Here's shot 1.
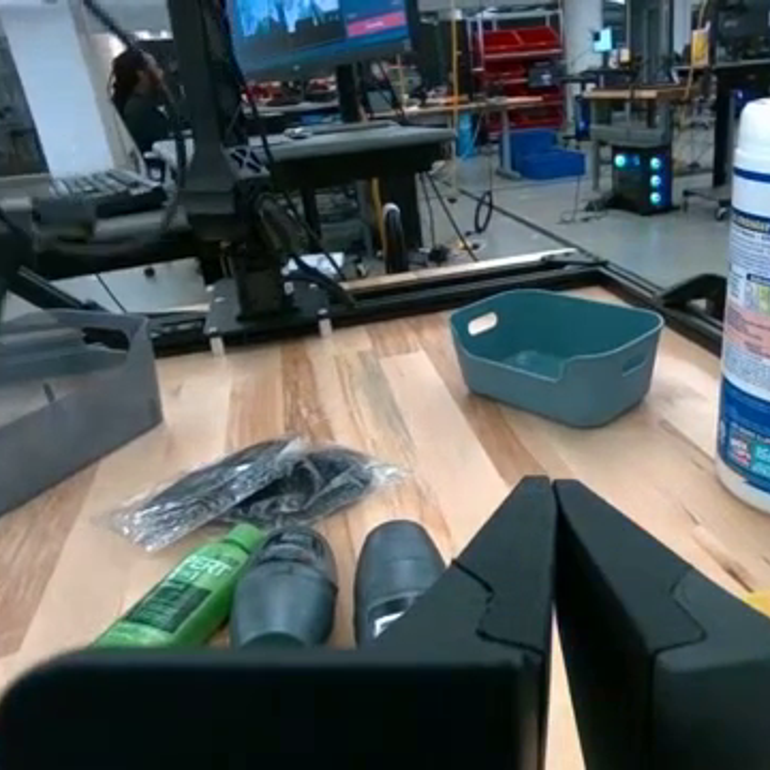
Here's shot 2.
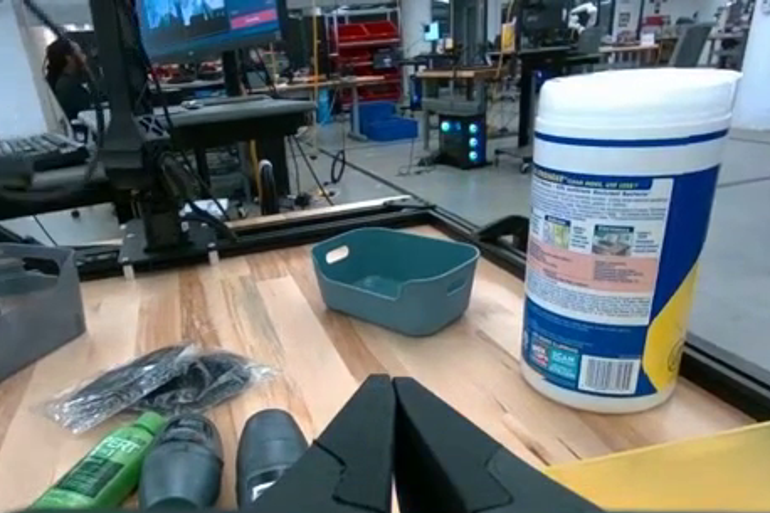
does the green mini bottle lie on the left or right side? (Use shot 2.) Left.
